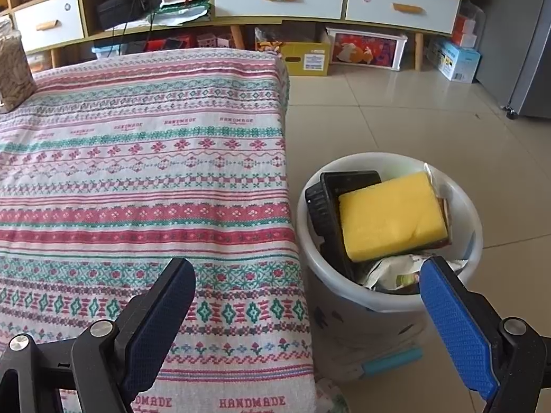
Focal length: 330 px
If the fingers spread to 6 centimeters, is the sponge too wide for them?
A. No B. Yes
B.
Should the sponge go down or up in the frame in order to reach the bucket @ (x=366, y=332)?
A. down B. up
A.
